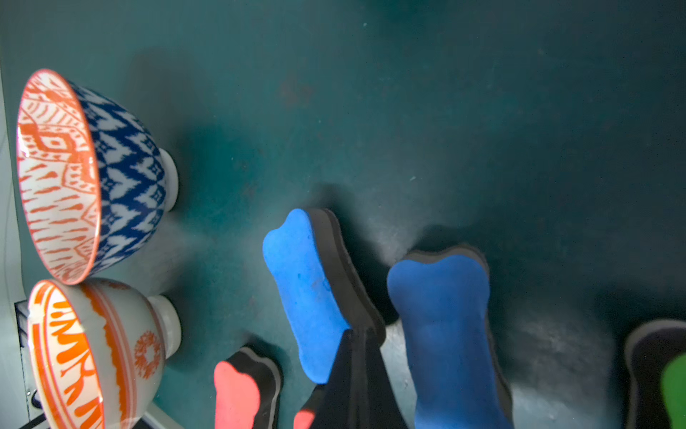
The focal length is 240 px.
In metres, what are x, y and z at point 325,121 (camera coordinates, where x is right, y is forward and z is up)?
(-0.012, 0.129, 0.045)

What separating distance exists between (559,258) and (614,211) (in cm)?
2.2

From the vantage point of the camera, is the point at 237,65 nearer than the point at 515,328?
No

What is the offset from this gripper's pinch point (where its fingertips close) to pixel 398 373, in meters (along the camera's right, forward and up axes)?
(0.021, 0.027, -0.026)

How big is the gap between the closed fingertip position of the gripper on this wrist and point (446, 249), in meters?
0.051

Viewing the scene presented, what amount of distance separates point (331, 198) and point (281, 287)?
0.162 ft

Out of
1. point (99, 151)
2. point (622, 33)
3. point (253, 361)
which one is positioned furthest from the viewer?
point (253, 361)

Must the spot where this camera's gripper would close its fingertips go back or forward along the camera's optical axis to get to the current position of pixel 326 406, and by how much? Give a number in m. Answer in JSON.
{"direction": "back", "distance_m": 0.035}

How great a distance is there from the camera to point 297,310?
0.372ft

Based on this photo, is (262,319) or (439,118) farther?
(262,319)

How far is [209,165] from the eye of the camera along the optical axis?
16.9 centimetres

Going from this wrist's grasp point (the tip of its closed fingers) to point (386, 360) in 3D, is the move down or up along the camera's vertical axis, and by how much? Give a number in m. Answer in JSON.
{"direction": "down", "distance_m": 0.021}

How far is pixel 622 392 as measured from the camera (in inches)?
3.41

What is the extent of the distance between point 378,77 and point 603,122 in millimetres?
87

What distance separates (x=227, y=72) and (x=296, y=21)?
2.22 inches

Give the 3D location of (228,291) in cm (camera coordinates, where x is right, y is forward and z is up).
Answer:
(-8.4, 17.0, -5.3)

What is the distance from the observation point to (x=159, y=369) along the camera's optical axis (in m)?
0.164

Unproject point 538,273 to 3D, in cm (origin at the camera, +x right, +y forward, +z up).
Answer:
(7.5, 9.5, -2.3)

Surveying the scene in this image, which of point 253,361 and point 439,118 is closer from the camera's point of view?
point 439,118

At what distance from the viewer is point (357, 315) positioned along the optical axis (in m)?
0.107

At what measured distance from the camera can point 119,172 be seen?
0.414 feet

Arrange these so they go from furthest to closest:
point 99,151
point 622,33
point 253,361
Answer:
point 253,361 > point 99,151 > point 622,33

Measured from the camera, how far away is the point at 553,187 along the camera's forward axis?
0.299 feet

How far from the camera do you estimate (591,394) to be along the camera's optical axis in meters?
0.091

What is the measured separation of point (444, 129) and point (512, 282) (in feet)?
0.216

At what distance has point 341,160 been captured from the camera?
127 mm

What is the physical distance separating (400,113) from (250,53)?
103 mm
